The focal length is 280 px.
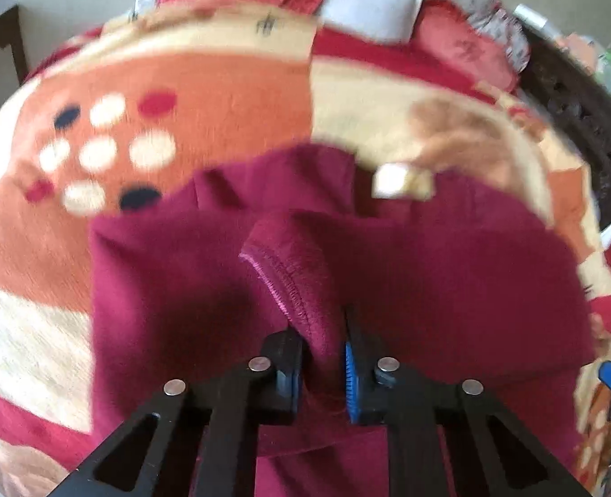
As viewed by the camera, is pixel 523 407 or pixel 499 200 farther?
pixel 499 200

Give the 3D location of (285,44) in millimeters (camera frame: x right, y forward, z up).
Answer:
(-24, 230, 213)

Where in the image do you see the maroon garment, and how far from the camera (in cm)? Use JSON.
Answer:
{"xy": [414, 286], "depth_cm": 14.0}

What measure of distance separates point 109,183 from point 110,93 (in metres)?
0.093

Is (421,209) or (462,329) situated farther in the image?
(421,209)

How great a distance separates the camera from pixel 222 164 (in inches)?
6.62

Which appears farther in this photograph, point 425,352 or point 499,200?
point 499,200

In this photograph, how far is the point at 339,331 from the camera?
0.309 feet

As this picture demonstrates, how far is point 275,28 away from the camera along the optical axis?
0.773 ft

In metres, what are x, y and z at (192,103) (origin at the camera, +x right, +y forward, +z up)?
(-0.089, 0.179, 0.111)

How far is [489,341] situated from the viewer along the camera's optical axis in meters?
0.140

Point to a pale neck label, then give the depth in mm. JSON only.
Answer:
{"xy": [398, 180], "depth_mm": 183}

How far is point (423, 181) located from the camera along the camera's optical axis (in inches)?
7.28

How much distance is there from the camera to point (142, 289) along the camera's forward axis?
0.365ft

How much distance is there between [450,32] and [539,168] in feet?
2.006

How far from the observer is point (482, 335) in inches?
5.50

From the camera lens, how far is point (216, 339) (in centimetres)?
11.5

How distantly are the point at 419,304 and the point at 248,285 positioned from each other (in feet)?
0.295

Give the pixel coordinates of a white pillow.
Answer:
(369, 10)

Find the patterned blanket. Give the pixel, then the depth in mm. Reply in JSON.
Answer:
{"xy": [198, 79], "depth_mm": 186}

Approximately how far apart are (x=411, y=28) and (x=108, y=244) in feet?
2.723
